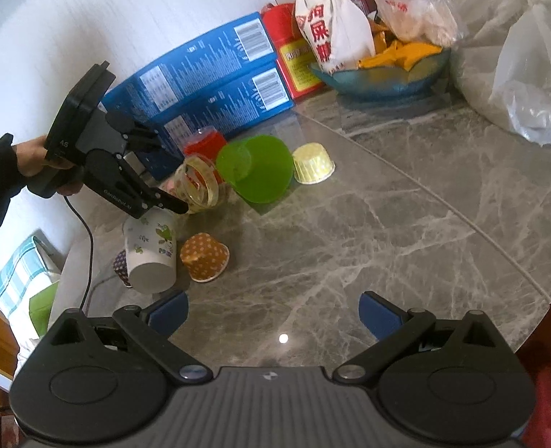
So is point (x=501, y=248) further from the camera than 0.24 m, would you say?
No
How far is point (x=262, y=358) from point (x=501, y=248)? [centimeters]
Around 20.4 cm.
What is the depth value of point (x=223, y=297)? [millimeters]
Looks like 236 mm.
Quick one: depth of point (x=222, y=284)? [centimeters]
Around 24.8 cm.
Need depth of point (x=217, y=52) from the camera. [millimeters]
Close to 387 mm.
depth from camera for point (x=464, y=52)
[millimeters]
254 mm, roughly.
